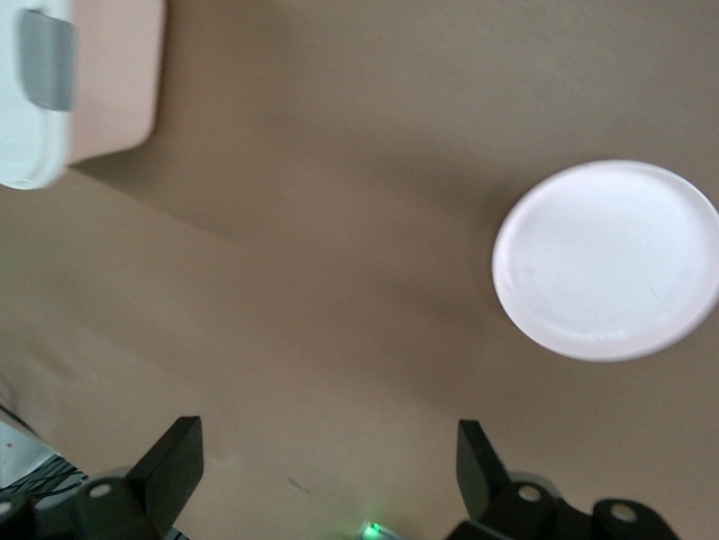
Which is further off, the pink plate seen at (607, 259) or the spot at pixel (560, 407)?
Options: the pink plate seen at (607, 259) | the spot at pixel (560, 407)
the spot at pixel (560, 407)

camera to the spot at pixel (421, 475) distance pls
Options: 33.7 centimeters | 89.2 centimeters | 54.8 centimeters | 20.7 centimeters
54.8 centimeters

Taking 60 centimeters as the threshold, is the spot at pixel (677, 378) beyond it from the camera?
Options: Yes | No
No

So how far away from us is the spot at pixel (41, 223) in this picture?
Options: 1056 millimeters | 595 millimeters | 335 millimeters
595 millimeters

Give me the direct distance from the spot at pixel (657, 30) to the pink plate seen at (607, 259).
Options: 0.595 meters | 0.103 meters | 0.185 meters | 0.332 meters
0.185 meters

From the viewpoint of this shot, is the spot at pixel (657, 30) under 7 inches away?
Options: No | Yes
No

